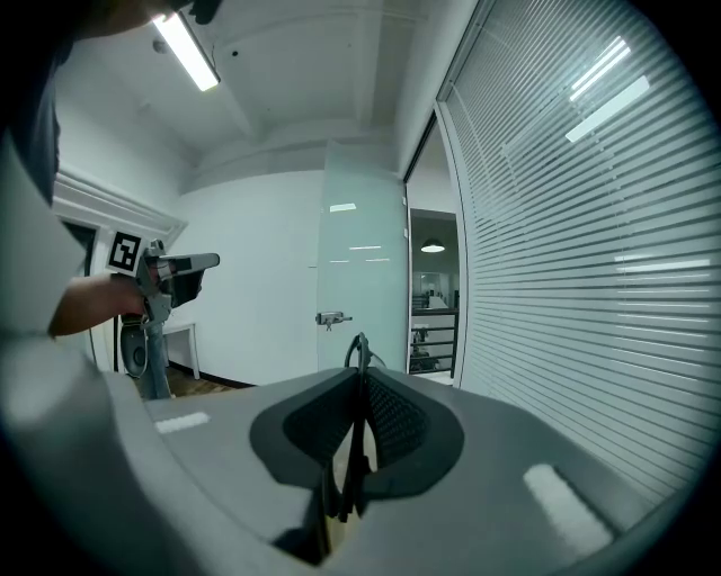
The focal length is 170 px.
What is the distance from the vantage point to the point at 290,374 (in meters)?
1.56

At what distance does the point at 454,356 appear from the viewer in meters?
1.90

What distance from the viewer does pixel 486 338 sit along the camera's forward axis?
53.5cm

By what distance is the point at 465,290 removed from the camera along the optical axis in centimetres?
66.2

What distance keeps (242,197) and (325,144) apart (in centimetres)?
116.1

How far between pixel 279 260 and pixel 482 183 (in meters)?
1.68

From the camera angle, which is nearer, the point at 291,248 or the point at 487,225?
the point at 487,225

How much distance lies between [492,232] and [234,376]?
8.177 feet

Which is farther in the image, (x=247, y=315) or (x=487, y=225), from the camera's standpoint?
(x=247, y=315)

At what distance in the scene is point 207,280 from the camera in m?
1.53

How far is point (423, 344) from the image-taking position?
72.84 inches

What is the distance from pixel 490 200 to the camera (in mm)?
502

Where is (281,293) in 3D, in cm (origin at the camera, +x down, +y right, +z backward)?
(7.4, -80.3, -157.5)

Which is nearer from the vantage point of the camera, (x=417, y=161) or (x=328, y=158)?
(x=328, y=158)

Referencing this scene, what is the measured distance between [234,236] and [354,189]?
1.39 m

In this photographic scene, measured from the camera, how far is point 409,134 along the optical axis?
44.50 inches

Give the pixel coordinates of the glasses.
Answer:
(358, 351)

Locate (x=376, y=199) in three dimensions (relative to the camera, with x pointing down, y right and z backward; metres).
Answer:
(-0.725, 0.119, -1.339)
